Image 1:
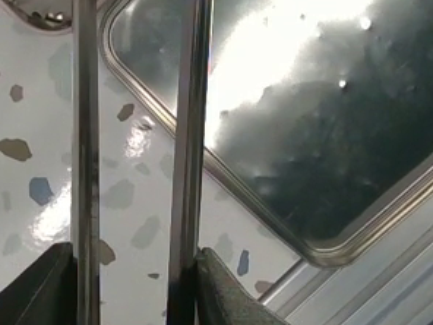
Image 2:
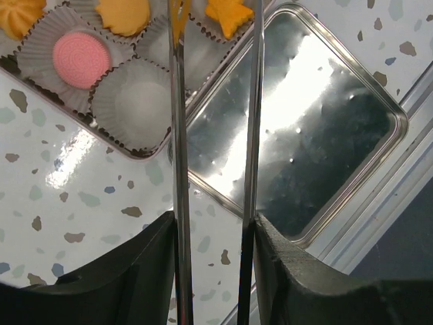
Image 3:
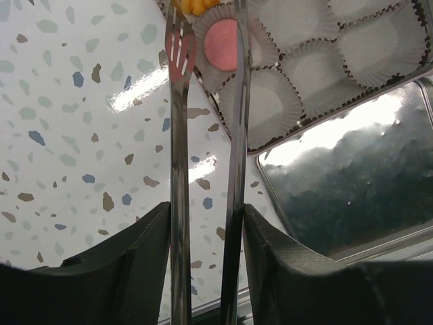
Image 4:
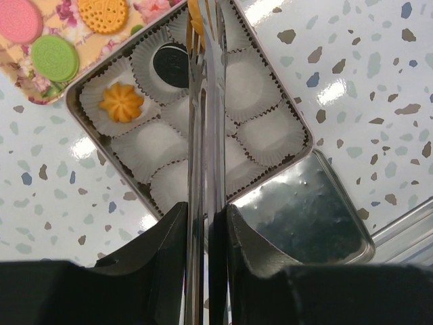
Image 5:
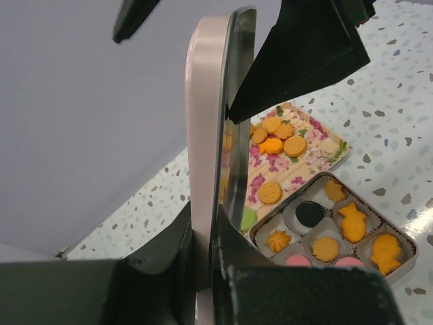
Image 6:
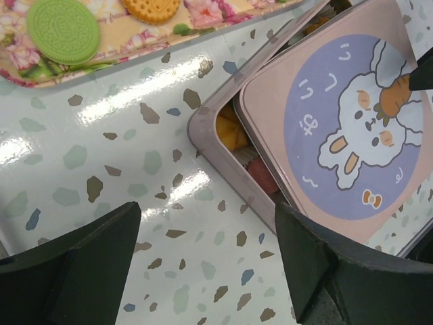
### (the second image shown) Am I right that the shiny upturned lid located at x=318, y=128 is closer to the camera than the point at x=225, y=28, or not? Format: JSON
{"answer": false}

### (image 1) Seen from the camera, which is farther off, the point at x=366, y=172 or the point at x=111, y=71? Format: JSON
{"answer": "point at x=366, y=172"}

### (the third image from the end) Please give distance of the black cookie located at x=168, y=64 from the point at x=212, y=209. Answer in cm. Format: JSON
{"answer_cm": 18.5}

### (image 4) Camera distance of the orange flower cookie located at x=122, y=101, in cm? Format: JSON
{"answer_cm": 27.5}

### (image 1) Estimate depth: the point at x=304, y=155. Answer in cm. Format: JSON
{"answer_cm": 30.3}

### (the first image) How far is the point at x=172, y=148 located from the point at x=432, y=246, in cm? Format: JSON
{"answer_cm": 16.1}

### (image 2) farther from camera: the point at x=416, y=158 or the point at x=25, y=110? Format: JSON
{"answer": "point at x=416, y=158"}

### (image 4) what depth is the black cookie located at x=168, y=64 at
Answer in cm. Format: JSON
{"answer_cm": 25.8}

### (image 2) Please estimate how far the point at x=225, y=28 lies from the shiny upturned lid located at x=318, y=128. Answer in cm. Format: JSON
{"answer_cm": 13.4}

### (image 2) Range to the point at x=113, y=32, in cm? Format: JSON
{"answer_cm": 23.8}

